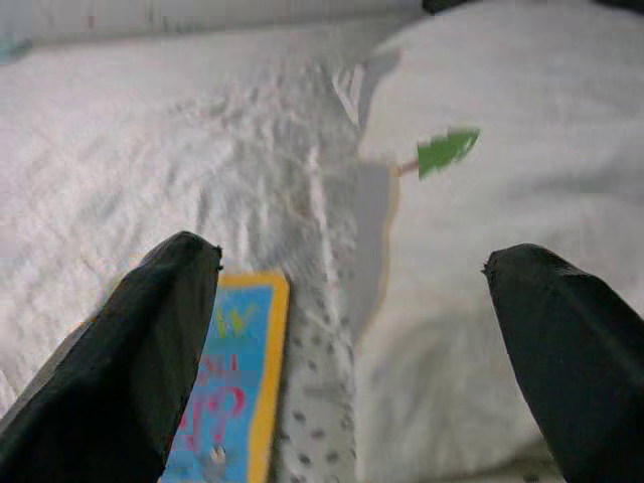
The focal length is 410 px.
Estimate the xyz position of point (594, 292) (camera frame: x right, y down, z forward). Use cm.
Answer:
(4.7, 0.9, 7.2)

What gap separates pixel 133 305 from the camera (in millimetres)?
66

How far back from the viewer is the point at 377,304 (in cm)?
26.4

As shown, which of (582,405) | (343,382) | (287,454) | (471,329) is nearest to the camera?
(582,405)

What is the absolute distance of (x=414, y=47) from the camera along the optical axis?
421mm

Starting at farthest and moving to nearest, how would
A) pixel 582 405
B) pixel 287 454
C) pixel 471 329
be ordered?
1. pixel 287 454
2. pixel 471 329
3. pixel 582 405

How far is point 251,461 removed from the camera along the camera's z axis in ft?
0.818

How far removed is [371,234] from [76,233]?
0.359 metres

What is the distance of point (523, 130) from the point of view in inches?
9.80

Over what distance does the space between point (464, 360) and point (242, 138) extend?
1.679ft

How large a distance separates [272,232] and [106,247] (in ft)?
0.592

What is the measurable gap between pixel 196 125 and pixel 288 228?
14.09 inches

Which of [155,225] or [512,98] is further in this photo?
[155,225]

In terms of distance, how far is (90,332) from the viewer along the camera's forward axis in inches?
2.43

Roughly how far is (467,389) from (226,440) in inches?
5.95

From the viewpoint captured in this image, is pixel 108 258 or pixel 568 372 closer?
pixel 568 372

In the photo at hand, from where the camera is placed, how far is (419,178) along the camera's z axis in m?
0.278

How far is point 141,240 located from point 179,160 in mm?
188

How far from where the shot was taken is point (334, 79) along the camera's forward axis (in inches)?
32.62

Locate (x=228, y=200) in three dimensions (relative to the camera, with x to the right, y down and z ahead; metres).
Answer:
(-0.116, -0.046, 0.500)

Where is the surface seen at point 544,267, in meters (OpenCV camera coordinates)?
(0.044, 0.006, 0.083)

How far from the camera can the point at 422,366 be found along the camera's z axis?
0.238m

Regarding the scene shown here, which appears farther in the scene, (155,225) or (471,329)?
(155,225)
